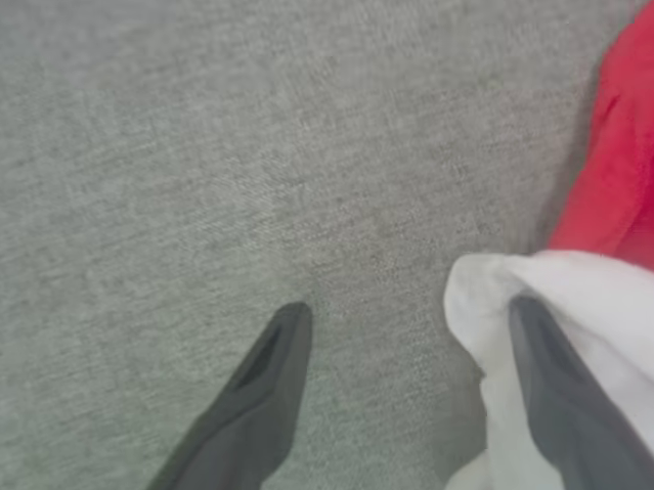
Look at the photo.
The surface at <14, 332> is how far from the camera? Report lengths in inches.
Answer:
5
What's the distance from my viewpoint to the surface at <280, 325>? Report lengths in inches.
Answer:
4
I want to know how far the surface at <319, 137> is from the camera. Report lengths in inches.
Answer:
5
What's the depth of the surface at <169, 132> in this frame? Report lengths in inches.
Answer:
5
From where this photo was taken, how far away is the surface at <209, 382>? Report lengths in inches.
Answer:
5
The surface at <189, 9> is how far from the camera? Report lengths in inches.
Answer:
5
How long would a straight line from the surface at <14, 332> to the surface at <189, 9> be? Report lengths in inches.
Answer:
4
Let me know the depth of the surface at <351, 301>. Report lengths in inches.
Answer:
5
